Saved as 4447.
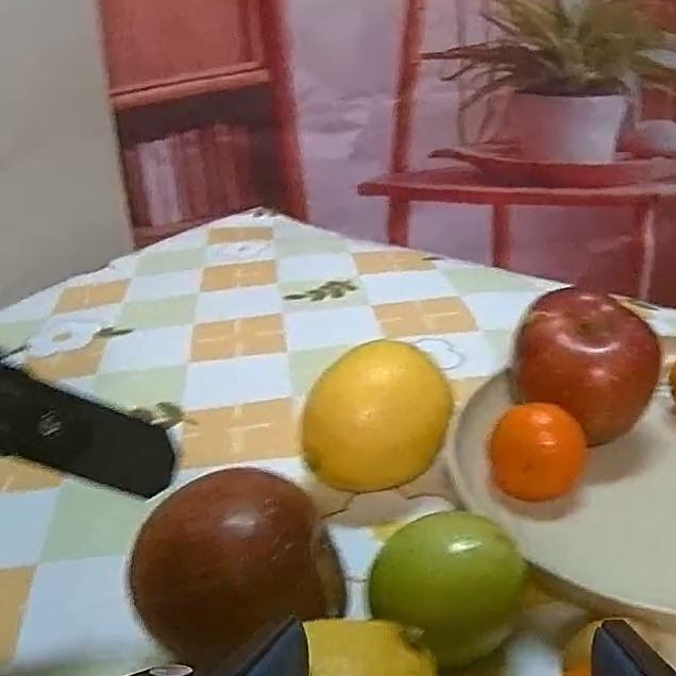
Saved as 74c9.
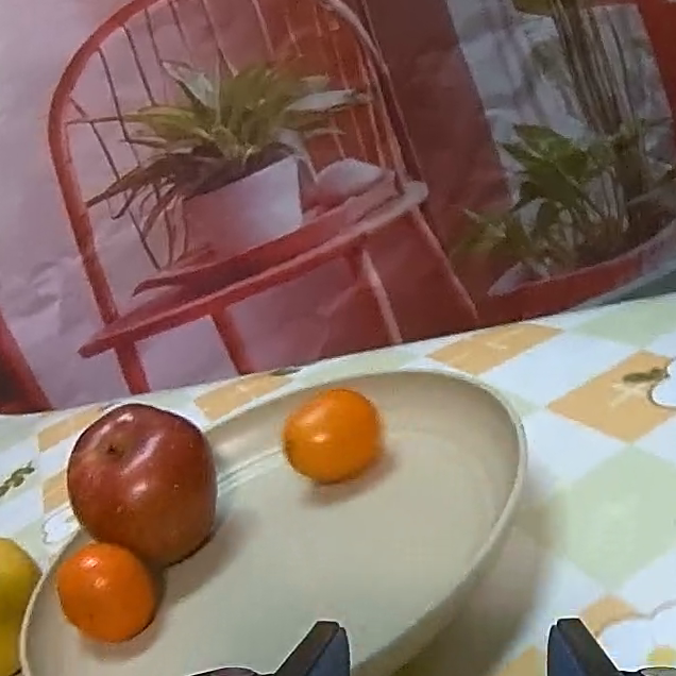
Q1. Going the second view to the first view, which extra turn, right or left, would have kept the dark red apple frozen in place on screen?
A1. right

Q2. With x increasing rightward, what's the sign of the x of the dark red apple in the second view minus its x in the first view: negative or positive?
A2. negative

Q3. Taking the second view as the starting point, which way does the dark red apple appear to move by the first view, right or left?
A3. right

